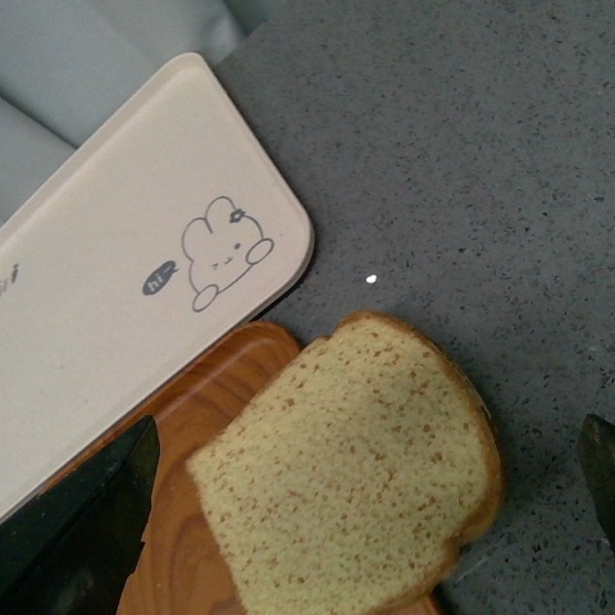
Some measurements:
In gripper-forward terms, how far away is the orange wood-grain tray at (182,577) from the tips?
0.085m.
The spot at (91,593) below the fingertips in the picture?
Yes.
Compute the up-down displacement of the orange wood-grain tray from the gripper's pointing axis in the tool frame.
Down 0.183m.
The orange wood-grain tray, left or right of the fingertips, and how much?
Left 0.078m.
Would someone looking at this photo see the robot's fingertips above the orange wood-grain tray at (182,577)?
Yes.
